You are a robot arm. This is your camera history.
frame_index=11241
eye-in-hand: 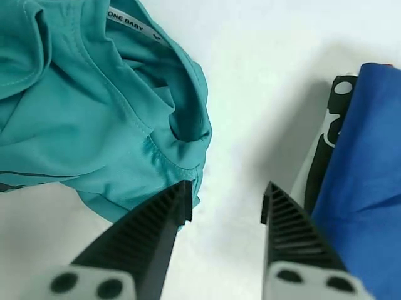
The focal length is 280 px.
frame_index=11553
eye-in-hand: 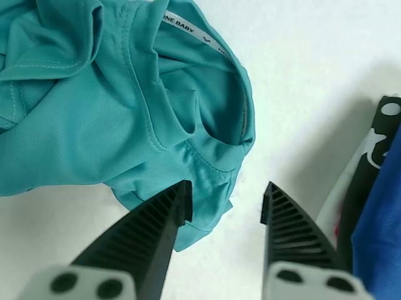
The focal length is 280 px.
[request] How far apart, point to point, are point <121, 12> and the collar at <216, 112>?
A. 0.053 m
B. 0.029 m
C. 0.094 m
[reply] C. 0.094 m
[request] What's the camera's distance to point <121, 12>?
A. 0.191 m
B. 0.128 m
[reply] A. 0.191 m
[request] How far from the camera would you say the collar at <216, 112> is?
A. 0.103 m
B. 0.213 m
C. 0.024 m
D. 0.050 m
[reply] B. 0.213 m
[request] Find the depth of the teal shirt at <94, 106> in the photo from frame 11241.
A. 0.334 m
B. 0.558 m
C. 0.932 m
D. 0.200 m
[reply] D. 0.200 m
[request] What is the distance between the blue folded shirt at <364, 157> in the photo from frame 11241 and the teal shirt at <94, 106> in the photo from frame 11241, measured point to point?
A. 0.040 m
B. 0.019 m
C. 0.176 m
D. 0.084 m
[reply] C. 0.176 m
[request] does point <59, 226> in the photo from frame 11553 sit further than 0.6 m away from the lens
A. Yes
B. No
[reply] B. No
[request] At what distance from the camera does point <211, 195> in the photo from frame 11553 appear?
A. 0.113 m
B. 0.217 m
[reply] B. 0.217 m
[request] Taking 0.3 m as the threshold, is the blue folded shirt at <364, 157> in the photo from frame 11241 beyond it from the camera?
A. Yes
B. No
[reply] B. No
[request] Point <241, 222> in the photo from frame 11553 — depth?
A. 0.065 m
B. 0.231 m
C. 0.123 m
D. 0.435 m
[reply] B. 0.231 m
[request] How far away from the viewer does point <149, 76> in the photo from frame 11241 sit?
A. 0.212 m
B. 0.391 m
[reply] A. 0.212 m
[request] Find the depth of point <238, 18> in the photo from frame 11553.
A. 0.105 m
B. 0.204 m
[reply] B. 0.204 m
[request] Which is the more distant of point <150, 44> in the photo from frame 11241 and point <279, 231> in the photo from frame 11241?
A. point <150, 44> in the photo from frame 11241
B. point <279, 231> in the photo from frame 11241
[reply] A. point <150, 44> in the photo from frame 11241
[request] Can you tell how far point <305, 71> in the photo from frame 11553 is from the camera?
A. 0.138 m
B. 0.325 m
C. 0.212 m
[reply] C. 0.212 m
